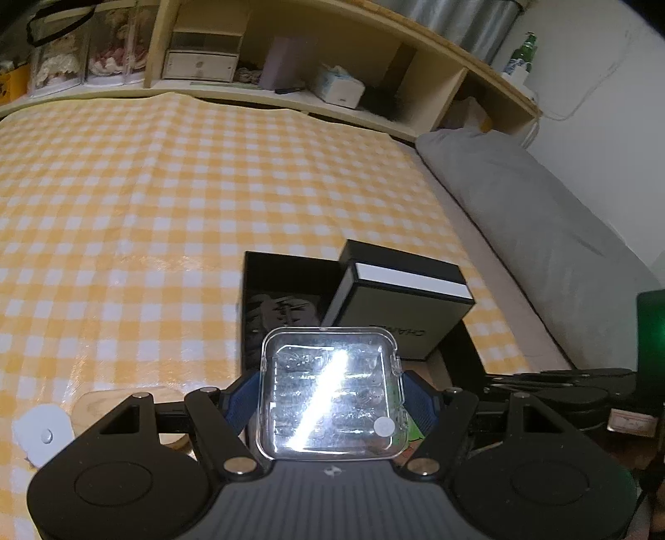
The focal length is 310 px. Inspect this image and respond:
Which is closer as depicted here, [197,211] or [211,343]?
[211,343]

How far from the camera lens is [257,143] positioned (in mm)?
450

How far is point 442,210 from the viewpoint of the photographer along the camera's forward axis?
1.778 feet

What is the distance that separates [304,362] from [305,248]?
0.230m

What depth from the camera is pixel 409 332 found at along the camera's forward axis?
260 millimetres

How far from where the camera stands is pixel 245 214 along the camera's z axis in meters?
0.351

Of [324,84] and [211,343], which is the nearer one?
[211,343]

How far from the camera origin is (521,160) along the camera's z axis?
59.5 centimetres

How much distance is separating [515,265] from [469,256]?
0.102 meters

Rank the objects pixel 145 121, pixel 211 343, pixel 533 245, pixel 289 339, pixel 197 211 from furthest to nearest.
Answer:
pixel 533 245 > pixel 145 121 > pixel 197 211 > pixel 211 343 > pixel 289 339

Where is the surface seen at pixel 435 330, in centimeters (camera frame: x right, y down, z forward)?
(9.2, 2.4, 26.4)

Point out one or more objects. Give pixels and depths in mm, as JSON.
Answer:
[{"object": "small white drawer chest", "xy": [202, 58], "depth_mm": 480}, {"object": "tissue box", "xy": [339, 87], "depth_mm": 610}]

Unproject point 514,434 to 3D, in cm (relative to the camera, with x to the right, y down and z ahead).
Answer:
(4.9, 3.5, 6.7)

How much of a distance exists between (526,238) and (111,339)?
0.617 metres

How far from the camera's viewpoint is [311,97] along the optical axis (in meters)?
0.635

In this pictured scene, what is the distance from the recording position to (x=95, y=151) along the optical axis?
0.311 metres

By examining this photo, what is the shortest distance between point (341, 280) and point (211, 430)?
0.587 ft

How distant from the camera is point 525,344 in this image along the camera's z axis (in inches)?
15.82
